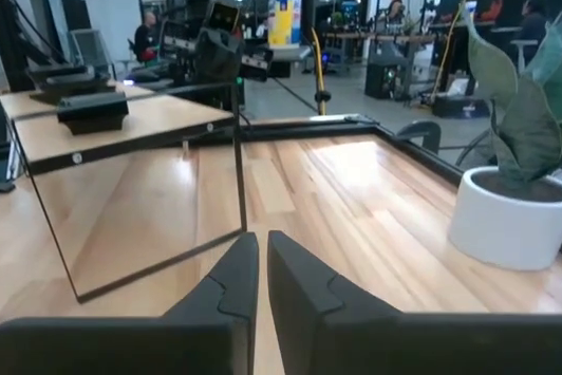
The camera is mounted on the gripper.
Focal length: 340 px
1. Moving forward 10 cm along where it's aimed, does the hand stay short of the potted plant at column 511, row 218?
Yes
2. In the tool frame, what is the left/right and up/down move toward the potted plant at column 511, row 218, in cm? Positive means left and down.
-25.5, 8.4
